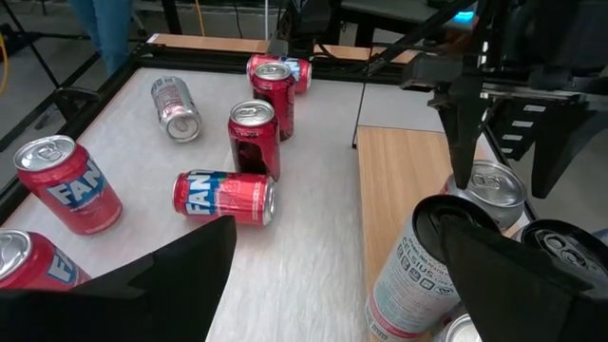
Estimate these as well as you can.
Would the red can @ 60,174 need a longer hook than the silver Diet Coke can @ 412,297 to pull it in to the camera?
A. yes
B. no
A
Scanning the photo from left to right, which object comes up first: the silver Diet Coke can @ 412,297 or the red can @ 60,174?
A. the red can
B. the silver Diet Coke can
A
If this photo were rotated 180 degrees, which side would the silver Diet Coke can @ 412,297 be on, left or right?
A. right
B. left
B
